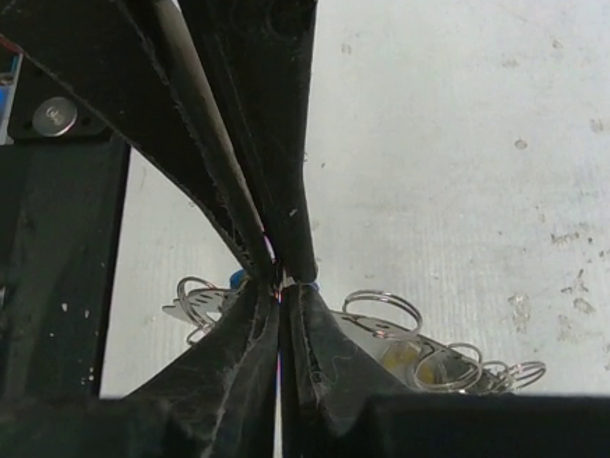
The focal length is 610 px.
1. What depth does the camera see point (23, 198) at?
14.8 inches
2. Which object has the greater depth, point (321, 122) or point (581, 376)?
point (321, 122)
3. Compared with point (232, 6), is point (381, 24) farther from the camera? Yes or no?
yes
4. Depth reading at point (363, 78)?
15.3 inches
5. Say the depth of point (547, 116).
14.4 inches
